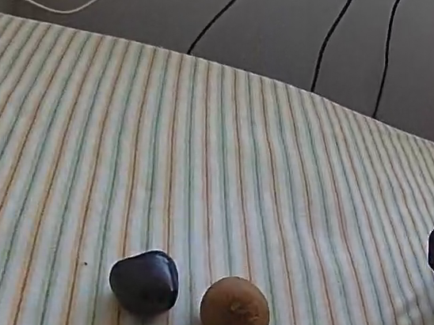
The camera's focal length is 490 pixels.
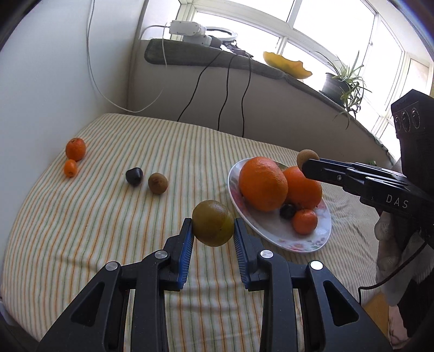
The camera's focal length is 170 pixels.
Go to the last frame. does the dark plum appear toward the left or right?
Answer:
right
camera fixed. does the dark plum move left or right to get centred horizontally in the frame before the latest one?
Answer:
right
